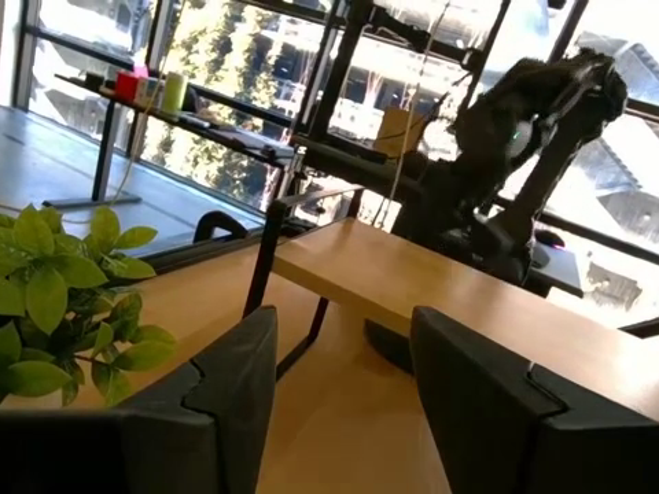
Prompt: Give the depth of pixel (x=150, y=275) relative to the camera. In cm, please. Leave out the unit.
Response: 22.8

Prompt: From the camera's viewpoint, is pixel (x=84, y=379) closer in than pixel (x=636, y=450)? (yes/no)
Response: no

Prompt: Has pixel (x=276, y=59) got more than 200 cm of space between it and the camera? (yes/no)
Response: yes

Prompt: How far away does pixel (x=89, y=354) sit from the point where this was shot? In cm, please. Leave out the unit.
Response: 21.0

Prompt: Is pixel (x=94, y=44) or pixel (x=512, y=103) the nearer one?
Response: pixel (x=512, y=103)

Prompt: Could you tell me how far apart pixel (x=89, y=354) and pixel (x=512, y=103) really are? In cm, please. Leave out the unit.
Response: 47.4

